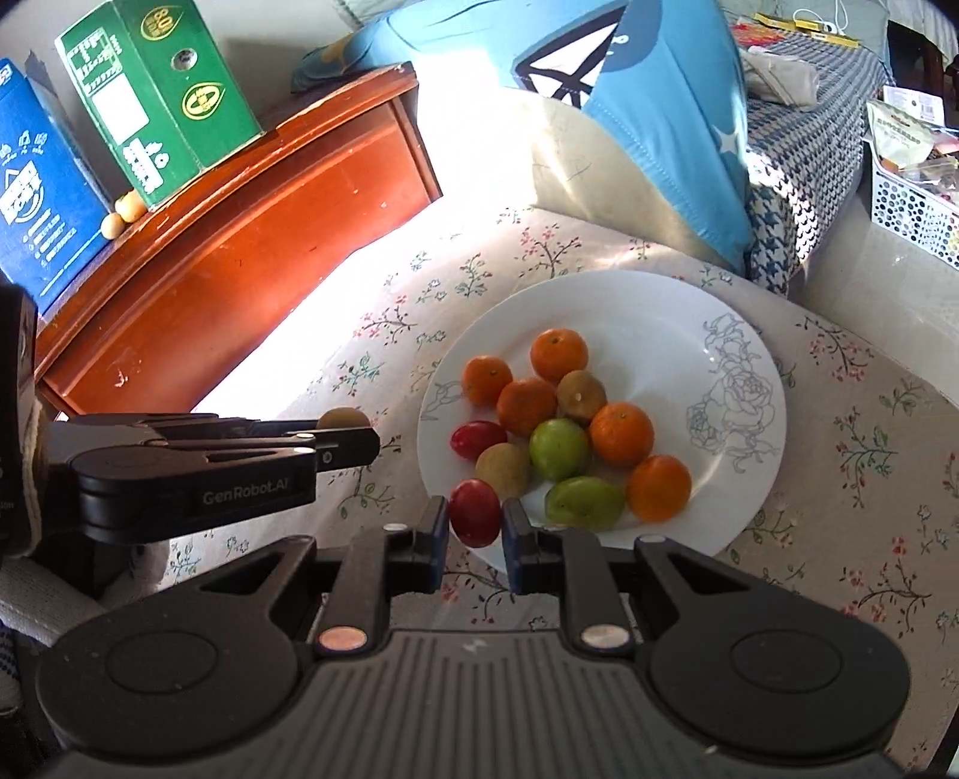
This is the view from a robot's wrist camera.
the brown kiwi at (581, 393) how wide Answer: 25 millimeters
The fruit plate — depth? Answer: 241 millimeters
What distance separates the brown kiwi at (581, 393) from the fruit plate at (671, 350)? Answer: 71 millimeters
